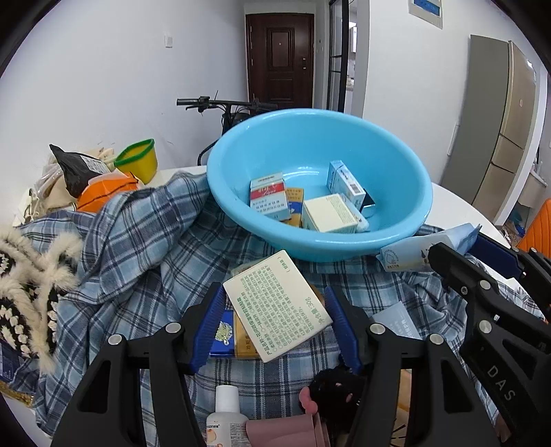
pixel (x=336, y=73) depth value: 1953 millimeters.
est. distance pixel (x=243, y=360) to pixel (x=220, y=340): 35 millimeters.
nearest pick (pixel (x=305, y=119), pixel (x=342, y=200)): Pixel (x=342, y=200).
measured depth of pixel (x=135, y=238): 196 millimeters.
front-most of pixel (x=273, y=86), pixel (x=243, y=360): Pixel (x=243, y=360).
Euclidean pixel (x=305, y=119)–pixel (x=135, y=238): 331 millimeters.
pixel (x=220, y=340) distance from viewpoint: 182 millimeters.
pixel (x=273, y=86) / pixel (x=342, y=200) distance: 3897 millimeters.
